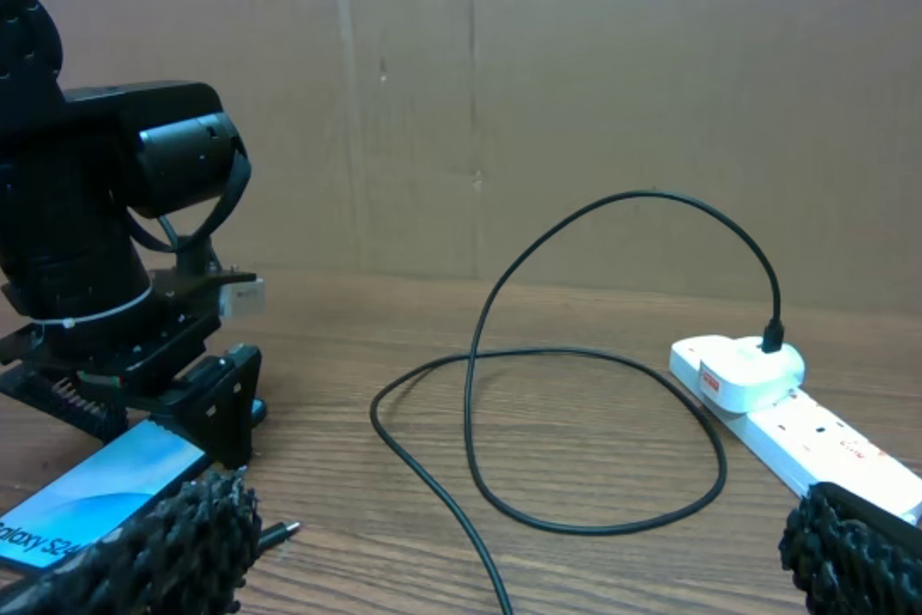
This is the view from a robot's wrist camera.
What's the sideways correction so the jaws line up with the white socket at [813, 429]? Tell me briefly.
Answer:
That's 18.1 cm to the right.
Measured only along the gripper's pointing direction, how far away from the fingertips is the white socket at [813, 429]? Tell me briefly.
Answer:
That'd be 22.4 cm.
